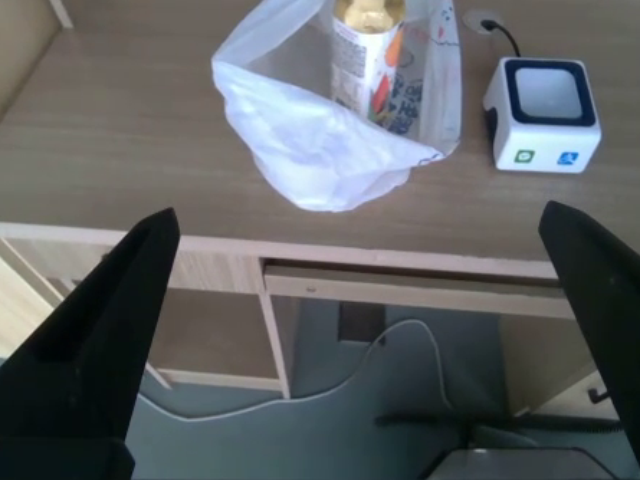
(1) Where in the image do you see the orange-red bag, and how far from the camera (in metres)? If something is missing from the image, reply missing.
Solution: missing
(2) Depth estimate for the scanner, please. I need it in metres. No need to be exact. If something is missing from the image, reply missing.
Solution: approximately 0.50 metres
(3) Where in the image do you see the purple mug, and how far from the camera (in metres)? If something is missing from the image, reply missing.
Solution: missing
